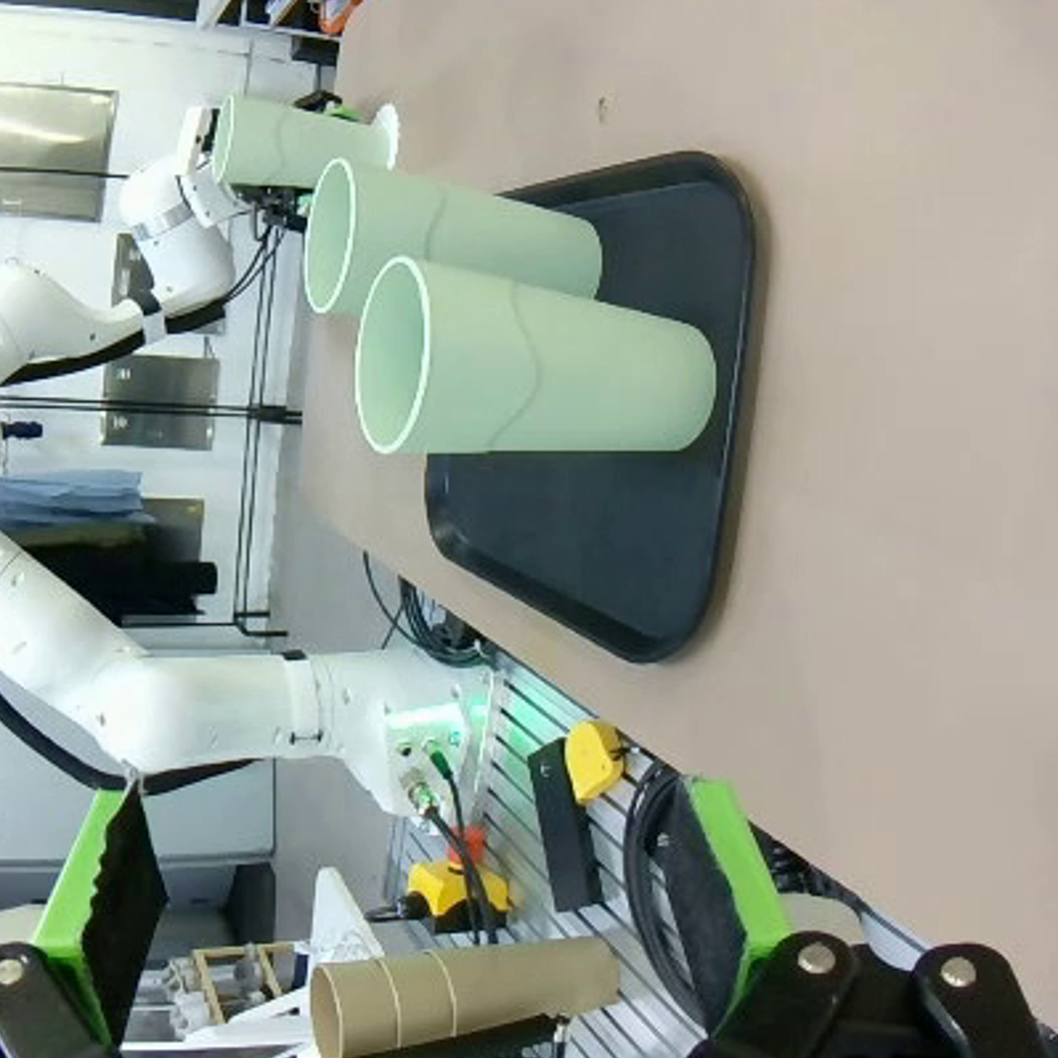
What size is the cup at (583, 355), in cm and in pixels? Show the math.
Real size: about 17.1 cm
Opposite edges: (356, 355), (711, 355)
Apparent size = 711 - 356 = 355 px
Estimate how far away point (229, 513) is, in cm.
440.2
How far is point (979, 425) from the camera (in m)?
0.304
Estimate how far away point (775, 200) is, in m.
0.404
